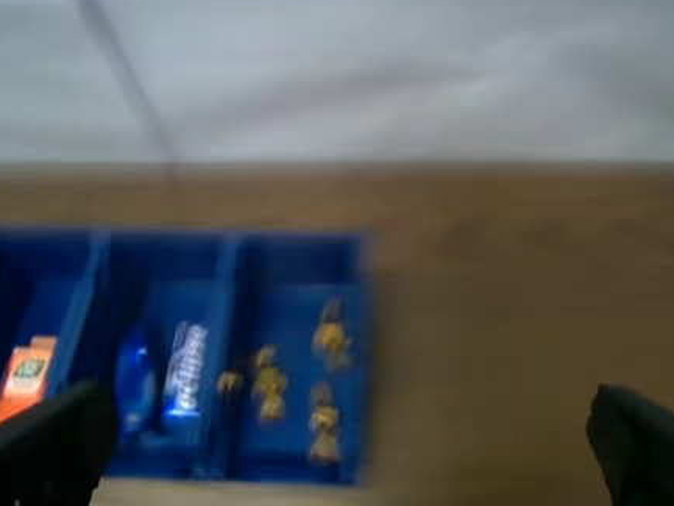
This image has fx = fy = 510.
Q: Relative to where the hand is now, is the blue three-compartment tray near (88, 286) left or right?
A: left
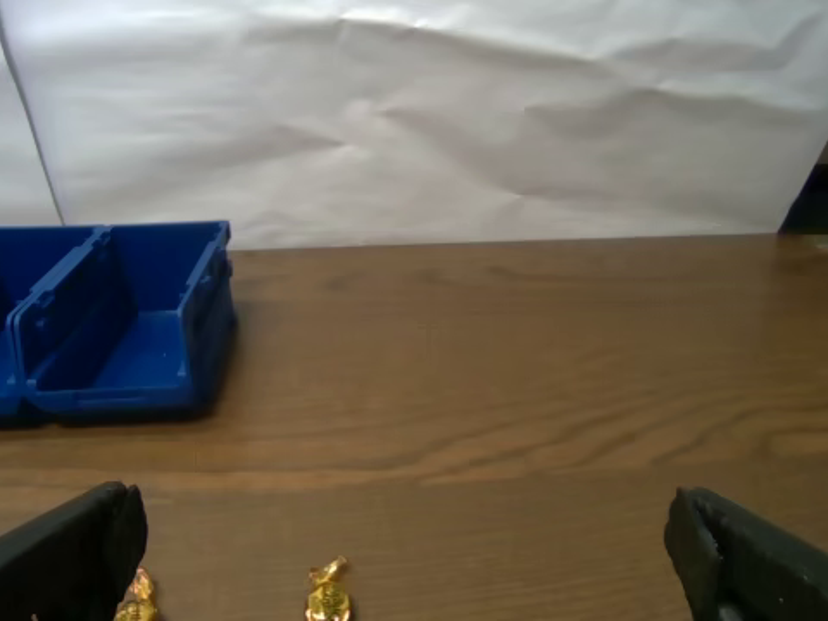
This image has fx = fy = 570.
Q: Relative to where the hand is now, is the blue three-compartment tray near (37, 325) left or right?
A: left
